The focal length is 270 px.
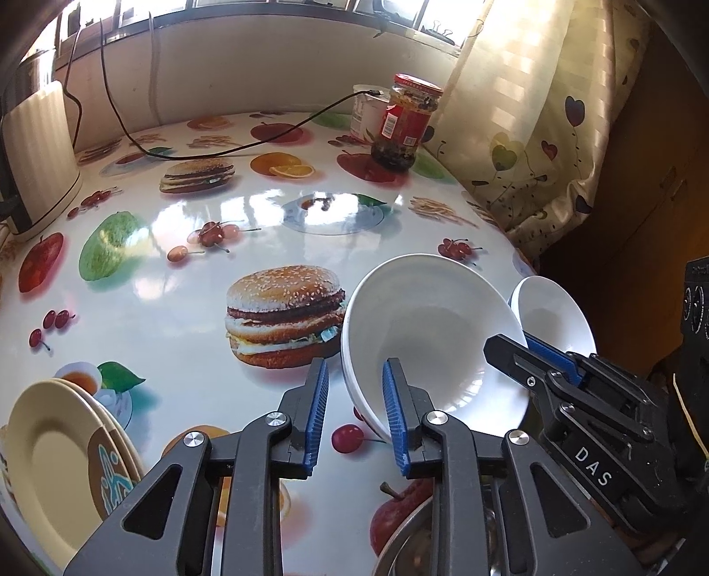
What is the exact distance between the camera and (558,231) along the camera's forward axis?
1.458ft

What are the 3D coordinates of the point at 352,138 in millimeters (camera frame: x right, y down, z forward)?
(0, -263, 395)

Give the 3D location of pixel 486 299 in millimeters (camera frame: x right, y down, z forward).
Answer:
(81, 2, 151)

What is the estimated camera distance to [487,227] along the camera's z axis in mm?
328

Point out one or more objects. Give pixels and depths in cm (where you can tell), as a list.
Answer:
- white bowl (425,328): 15.6 cm
- metal bowl (411,545)

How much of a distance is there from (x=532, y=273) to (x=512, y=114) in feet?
0.981

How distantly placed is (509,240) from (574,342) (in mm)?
183

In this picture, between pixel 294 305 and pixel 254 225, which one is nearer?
pixel 294 305

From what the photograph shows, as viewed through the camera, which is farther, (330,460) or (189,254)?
(189,254)

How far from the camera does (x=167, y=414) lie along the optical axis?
13.1cm

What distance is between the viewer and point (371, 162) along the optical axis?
0.352m

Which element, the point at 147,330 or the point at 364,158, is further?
the point at 364,158

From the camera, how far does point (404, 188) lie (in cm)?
32.9

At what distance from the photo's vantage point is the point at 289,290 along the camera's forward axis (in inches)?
8.01

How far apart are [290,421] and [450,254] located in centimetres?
24.9

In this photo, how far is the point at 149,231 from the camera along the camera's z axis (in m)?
0.200

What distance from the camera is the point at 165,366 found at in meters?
0.146

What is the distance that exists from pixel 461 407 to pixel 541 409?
0.055 metres
